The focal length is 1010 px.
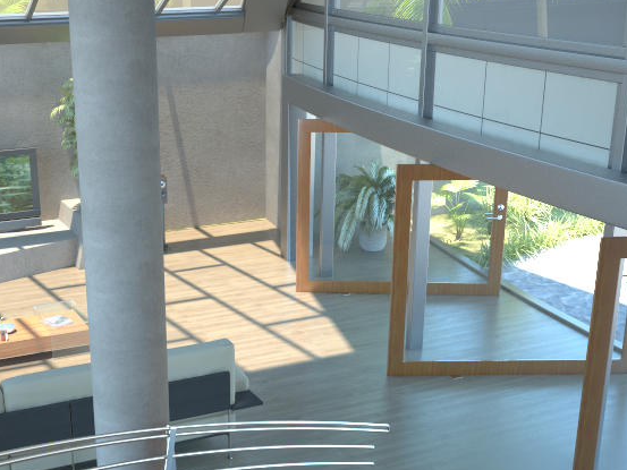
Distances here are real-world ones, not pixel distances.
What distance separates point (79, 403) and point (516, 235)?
418cm

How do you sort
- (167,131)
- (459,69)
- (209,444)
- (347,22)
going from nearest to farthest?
1. (209,444)
2. (459,69)
3. (347,22)
4. (167,131)

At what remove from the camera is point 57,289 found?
11510mm

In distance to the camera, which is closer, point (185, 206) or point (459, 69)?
point (459, 69)

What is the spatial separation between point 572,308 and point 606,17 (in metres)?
3.02

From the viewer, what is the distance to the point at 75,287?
1160cm

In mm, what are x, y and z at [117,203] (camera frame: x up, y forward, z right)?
(145, 4528, -889)

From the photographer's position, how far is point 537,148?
7.93m

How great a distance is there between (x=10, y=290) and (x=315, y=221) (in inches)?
143

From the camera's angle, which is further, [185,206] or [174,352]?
[185,206]

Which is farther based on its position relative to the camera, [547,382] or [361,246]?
[361,246]

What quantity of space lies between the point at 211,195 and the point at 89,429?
7.40m

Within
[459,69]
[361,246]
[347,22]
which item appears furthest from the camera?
[361,246]

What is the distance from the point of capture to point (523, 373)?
370 inches

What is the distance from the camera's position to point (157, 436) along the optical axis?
4.74 m

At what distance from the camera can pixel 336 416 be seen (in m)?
8.46

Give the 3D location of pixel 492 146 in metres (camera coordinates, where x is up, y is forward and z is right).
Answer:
(0.67, 7.96, 1.37)

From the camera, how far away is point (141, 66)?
14.5 ft

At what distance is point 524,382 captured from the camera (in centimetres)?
924

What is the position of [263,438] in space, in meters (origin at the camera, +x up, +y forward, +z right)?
(-1.65, 8.03, -0.40)

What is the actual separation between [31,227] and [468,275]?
624 centimetres

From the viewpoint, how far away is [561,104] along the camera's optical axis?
25.1 ft

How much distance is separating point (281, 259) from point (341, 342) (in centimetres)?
287
